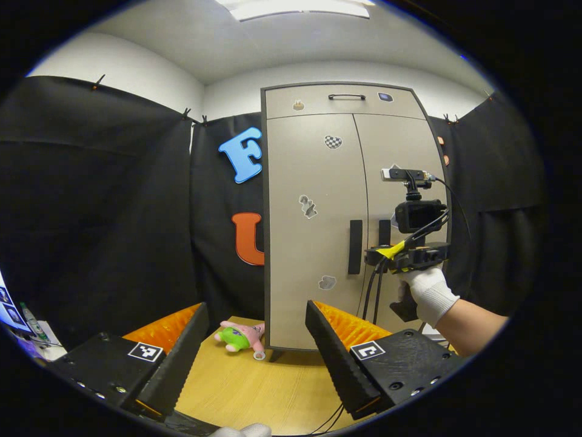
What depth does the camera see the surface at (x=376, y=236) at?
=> 48.1cm
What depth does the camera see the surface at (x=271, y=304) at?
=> 52.5cm
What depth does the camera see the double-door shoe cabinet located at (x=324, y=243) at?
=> 50.1cm
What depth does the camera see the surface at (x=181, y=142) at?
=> 96.5cm
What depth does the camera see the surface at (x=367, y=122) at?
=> 47.9cm
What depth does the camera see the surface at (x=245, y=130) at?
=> 101.9cm
